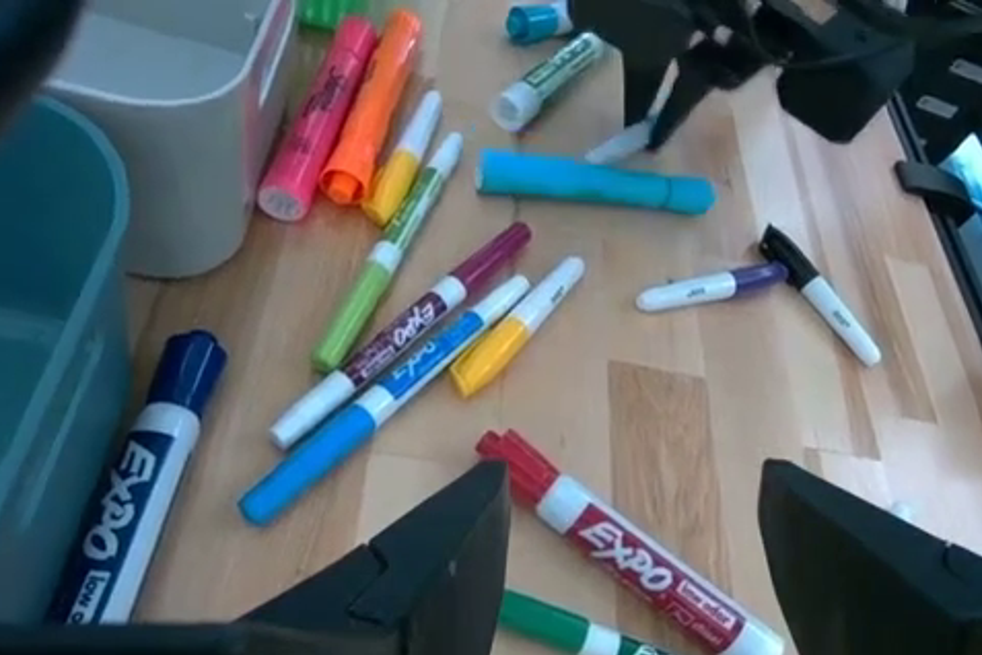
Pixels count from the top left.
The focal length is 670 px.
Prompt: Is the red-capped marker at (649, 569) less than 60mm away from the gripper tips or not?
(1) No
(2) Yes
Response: (1) No

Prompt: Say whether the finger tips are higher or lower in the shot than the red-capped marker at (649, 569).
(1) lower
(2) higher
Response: (2) higher

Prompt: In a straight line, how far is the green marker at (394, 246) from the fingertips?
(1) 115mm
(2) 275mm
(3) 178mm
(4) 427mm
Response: (3) 178mm

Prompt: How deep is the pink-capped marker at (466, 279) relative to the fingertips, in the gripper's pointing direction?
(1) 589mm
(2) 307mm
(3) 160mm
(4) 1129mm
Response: (3) 160mm

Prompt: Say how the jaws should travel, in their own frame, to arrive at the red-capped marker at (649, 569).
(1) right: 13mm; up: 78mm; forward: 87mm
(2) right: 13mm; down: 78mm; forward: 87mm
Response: (2) right: 13mm; down: 78mm; forward: 87mm

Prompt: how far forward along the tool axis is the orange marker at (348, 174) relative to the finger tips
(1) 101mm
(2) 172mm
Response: (2) 172mm

